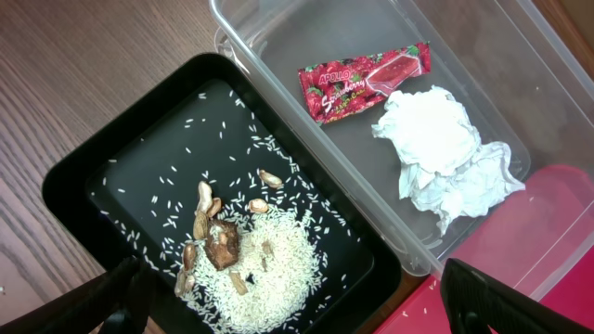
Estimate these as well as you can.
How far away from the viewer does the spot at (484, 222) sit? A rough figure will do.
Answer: 31 centimetres
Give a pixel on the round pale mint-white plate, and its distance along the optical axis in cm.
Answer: not in view
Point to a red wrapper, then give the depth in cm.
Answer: (364, 80), 30 centimetres
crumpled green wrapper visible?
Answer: no
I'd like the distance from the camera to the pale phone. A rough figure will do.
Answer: not in this picture
